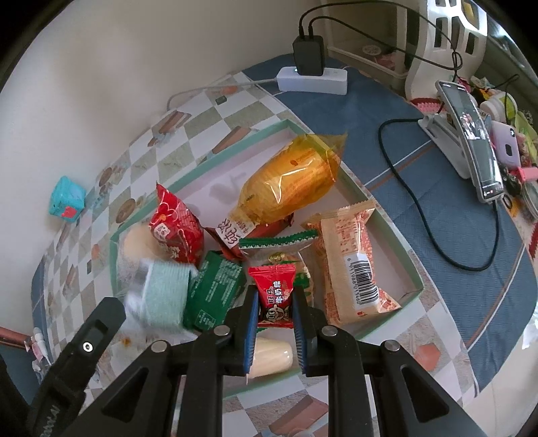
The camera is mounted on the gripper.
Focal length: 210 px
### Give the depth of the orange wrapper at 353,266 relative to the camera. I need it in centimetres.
~13.5 cm

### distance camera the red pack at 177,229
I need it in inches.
~6.4 in

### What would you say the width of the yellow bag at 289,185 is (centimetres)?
~4.5 cm

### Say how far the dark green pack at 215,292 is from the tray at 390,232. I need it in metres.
~0.156 m

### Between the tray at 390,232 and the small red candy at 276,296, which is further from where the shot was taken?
the tray

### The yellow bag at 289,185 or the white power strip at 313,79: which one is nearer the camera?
the yellow bag

